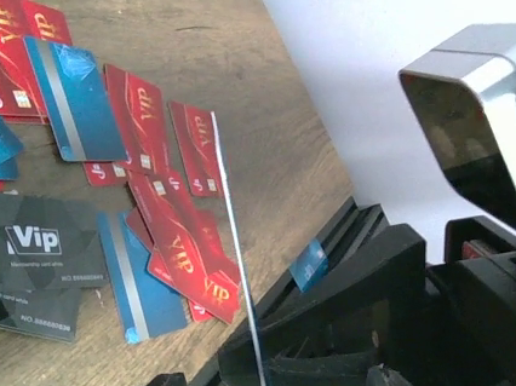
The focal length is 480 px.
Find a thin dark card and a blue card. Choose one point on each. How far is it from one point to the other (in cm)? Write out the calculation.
Thin dark card: at (12, 241), depth ≈ 24.9 cm
Blue card: at (85, 131), depth ≈ 31.1 cm
Difference in the image plane ≈ 7.2 cm
Depth difference = 31.1 - 24.9 = 6.2 cm
Total distance = √(difference in the image plane² + depth difference²) = √(7.2² + 6.2²) = 9.5 cm
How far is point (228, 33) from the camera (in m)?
0.525
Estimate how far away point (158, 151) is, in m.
0.366
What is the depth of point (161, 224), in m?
0.342
